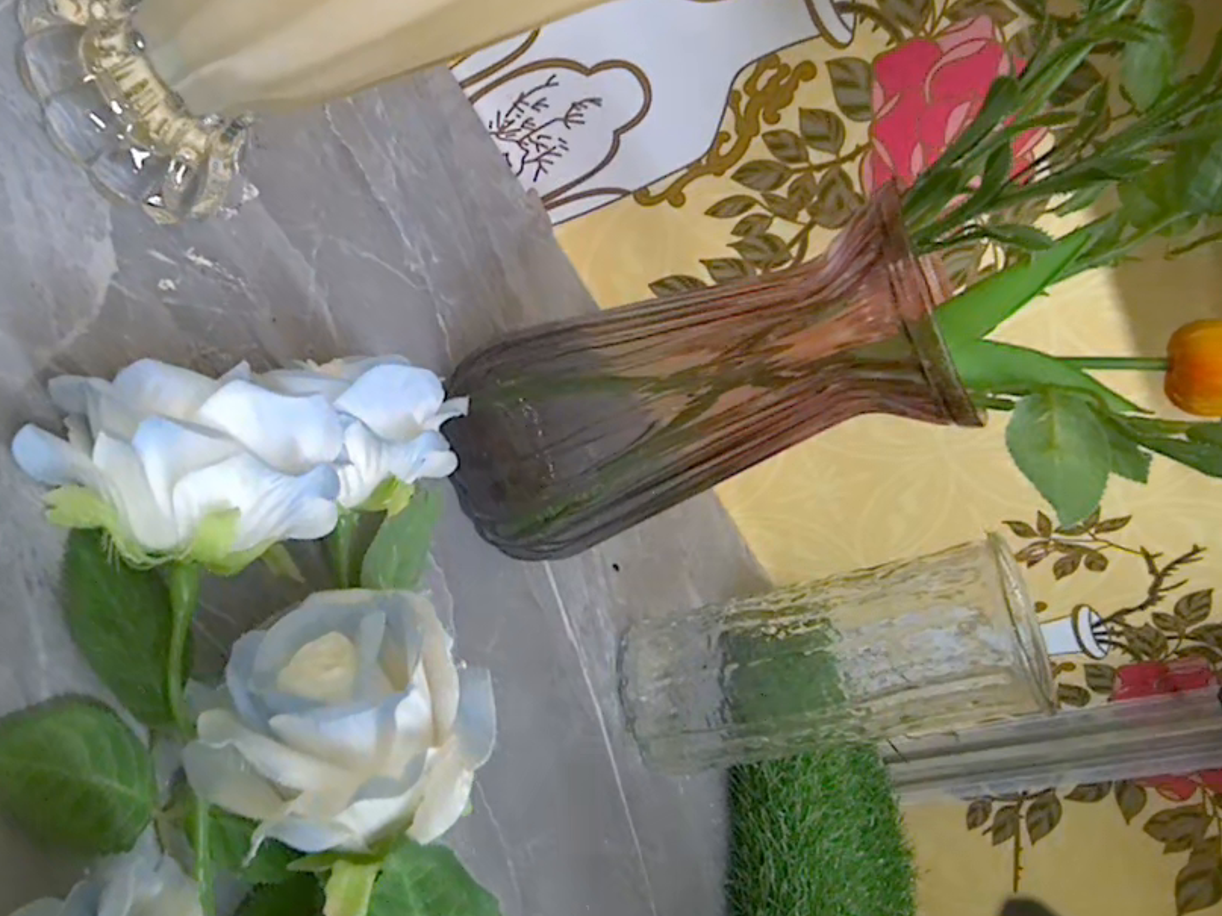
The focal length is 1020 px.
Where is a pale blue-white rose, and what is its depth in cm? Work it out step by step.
Location: (342, 750)
Edge pixels: (227, 664), (473, 775)
Span in pixels = sqrt((473 - 227)**2 + (775 - 664)**2) = 270 px
Physical span ~ 7.0 cm
Depth = focal length * physical span / span in pixels = 1020 * 7.0 / 270 = 26.4 cm
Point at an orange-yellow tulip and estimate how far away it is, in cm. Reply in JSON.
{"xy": [1221, 358], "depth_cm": 37.3}
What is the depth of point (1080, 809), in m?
0.857
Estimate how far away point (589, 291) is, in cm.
72.4
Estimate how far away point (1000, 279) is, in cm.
40.1
